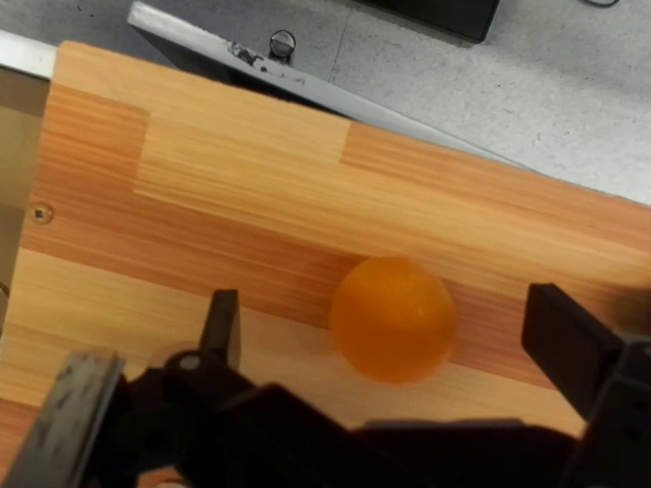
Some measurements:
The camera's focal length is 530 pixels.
(1) From this vantage point, how far off is the speckled grey strip at column 65, row 420, in cm? No need to be exact.
Solution: Roughly 9 centimeters from the viewpoint.
(2) From this vantage point, how far off is the point at column 93, row 193, in cm? No need to be exact.
Solution: Roughly 19 centimeters from the viewpoint.
(3) From this vantage point, how far off is the point at column 317, row 264, in cm? No need to be exact.
Solution: Roughly 20 centimeters from the viewpoint.
(4) From this vantage point, how far off is the point at column 450, row 412, in cm? No need to be exact.
Solution: Roughly 22 centimeters from the viewpoint.
(5) From this vantage point, how far off is the point at column 378, row 127, in cm? No need to be exact.
Solution: Roughly 21 centimeters from the viewpoint.
(6) From this vantage point, how far off is the point at column 69, row 59, in cm? No need to be exact.
Solution: Roughly 18 centimeters from the viewpoint.
(7) What depth does the camera see the point at column 472, row 278 at, in cm? No need to be exact.
Solution: Its depth is about 20 centimeters.
